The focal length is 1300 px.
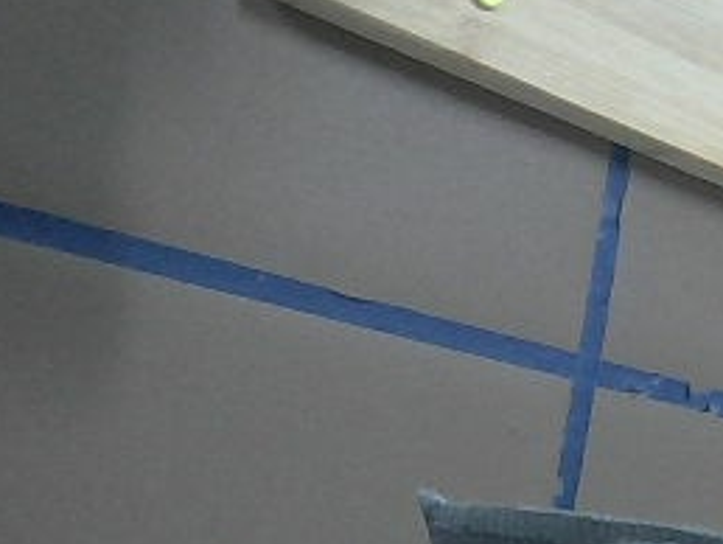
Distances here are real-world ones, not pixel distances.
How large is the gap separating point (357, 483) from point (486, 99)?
143 mm

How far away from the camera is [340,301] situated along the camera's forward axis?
43.9 cm

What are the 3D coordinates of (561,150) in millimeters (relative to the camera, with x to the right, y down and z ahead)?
(73, -45, 478)

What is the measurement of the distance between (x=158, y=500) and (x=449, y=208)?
0.455 ft

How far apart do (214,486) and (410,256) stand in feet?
0.332

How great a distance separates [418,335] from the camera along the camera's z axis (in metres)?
0.448

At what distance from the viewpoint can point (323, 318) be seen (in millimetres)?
436

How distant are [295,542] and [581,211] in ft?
0.523

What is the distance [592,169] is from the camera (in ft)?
1.583

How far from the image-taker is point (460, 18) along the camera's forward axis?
17.67 inches

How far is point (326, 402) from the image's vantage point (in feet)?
1.423

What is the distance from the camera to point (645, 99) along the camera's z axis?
1.564 feet

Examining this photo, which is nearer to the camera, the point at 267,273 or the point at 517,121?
the point at 267,273

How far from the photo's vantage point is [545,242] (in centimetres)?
47.2

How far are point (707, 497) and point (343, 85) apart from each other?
0.208m

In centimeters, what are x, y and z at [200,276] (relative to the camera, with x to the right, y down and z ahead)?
(-4.9, 0.2, 42.2)

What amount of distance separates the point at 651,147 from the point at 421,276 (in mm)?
106

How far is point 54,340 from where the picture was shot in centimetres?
40.3

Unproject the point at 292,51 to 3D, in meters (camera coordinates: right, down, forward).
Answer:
(-0.022, -0.072, 0.441)

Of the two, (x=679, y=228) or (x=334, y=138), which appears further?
(x=679, y=228)
